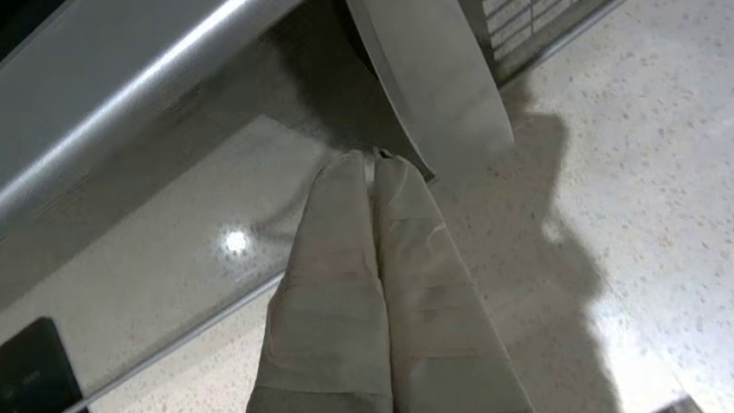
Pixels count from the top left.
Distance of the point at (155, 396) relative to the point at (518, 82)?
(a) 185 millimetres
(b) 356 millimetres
b
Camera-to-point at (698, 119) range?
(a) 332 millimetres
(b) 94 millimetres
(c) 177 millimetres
a
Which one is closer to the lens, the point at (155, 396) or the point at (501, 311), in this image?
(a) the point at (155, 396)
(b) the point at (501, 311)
b
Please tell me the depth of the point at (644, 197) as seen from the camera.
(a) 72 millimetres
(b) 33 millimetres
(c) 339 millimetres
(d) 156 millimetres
c
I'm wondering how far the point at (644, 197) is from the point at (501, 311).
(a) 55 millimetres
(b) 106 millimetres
b
